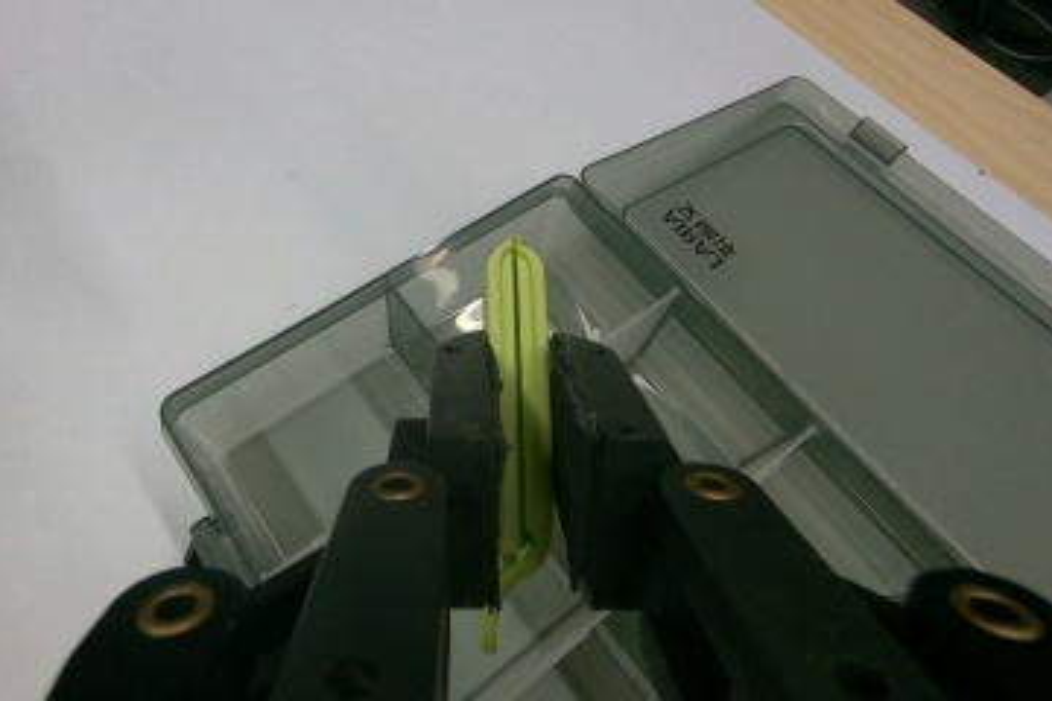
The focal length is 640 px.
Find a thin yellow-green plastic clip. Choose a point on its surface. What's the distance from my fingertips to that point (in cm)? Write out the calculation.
Where the fingertips would meet: at (516, 386), depth ≈ 11.2 cm
Thin yellow-green plastic clip: at (515, 313), depth ≈ 9.1 cm
Forward = object depth - fingertip depth = 9.1 - 11.2 = -2.1 cm
Right of the fingertips ≈ -0.2 cm
Down from the fingertips ≈ -1.2 cm
Straight-line distance = √(forward² + right² + down²) = √((-2.1)² + (-0.2)² + (-1.2)²) = 2.4 cm
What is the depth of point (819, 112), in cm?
25.2
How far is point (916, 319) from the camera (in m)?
0.215
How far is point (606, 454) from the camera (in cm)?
7.2
